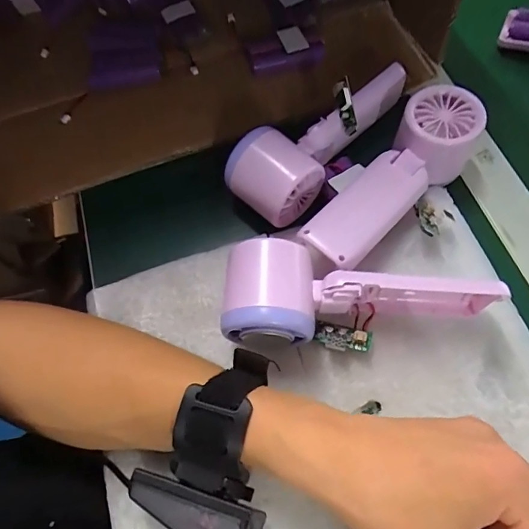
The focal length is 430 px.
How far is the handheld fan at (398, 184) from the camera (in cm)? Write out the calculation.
Edges: (470, 92), (329, 259)
Actual size: about 15.7 cm
Size in the image = sqrt((470 - 329)^2 + (259 - 92)^2) = 219 px
Depth = focal length * actual size / size in the image = 430 * 15.7 / 219 = 30.8 cm
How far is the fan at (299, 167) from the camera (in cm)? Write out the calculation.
Edges: (398, 63), (267, 220)
Actual size: about 15.6 cm
Size in the image = sqrt((398 - 267)^2 + (220 - 63)^2) = 204 px
Depth = focal length * actual size / size in the image = 430 * 15.6 / 204 = 32.9 cm
